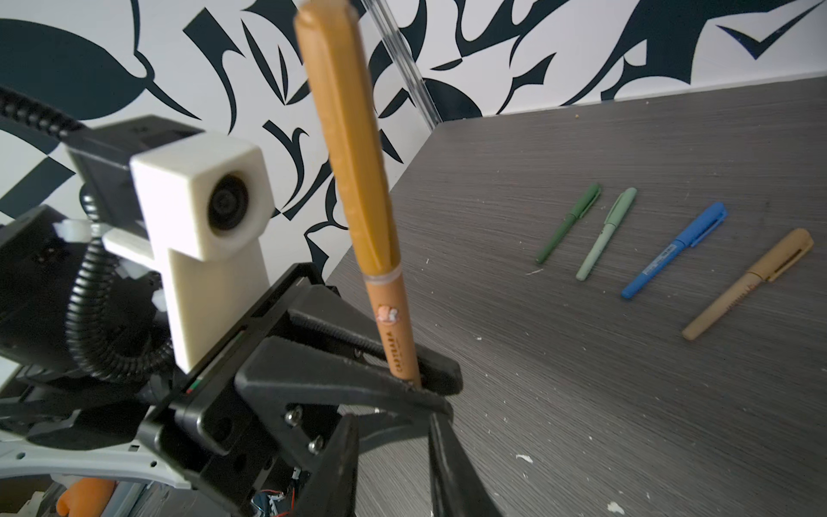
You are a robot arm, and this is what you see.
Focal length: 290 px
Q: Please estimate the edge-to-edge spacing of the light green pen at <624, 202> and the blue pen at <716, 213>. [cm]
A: approximately 4.3 cm
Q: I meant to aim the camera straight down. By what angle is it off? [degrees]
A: approximately 49°
